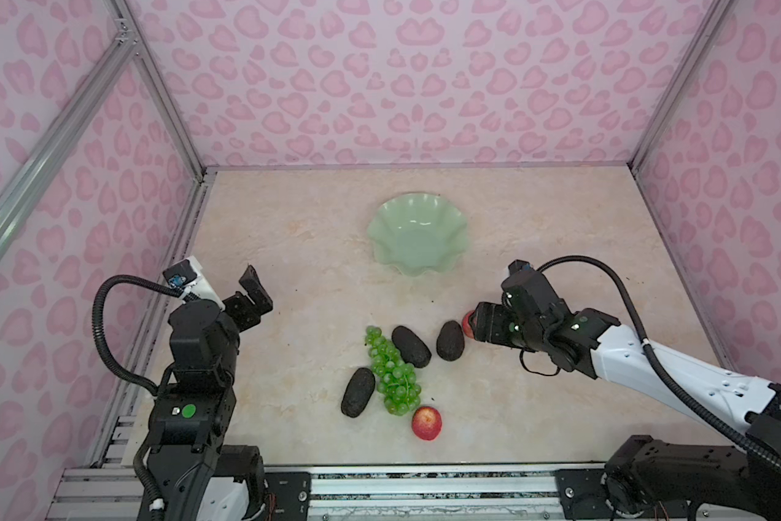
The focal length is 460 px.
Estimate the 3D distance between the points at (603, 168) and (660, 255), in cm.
28.5
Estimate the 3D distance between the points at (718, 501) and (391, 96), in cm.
91.6
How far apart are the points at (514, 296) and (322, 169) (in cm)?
71.9
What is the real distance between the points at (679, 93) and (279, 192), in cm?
99.6
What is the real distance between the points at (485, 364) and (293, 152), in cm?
72.4
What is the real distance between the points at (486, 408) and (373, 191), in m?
0.580
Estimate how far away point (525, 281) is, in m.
0.661
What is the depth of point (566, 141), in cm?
121.2
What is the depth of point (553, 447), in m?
0.798
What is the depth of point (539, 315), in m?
0.654
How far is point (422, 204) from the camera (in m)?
1.090
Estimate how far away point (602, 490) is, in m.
0.748
